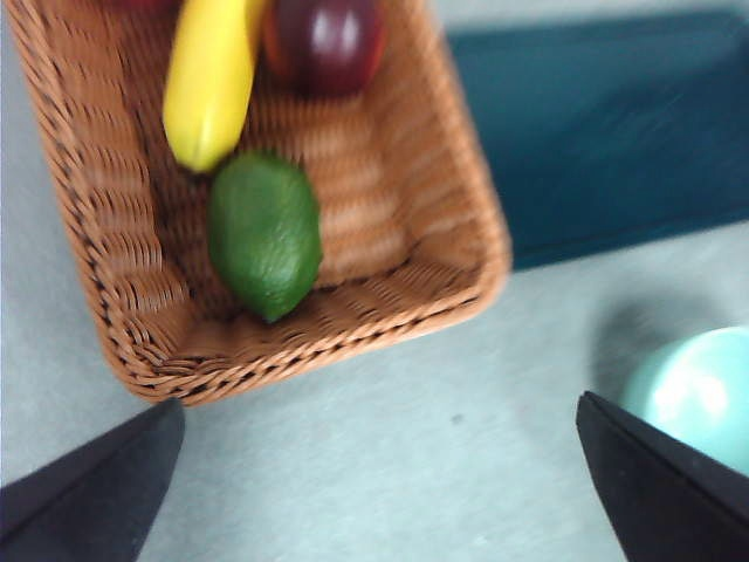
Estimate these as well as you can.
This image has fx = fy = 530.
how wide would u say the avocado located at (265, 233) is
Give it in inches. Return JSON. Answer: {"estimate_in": 2.1}
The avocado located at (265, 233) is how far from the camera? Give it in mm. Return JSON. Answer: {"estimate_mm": 249}
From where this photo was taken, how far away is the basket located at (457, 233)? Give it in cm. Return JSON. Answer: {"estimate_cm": 28.1}
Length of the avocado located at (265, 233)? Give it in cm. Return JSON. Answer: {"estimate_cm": 8.5}
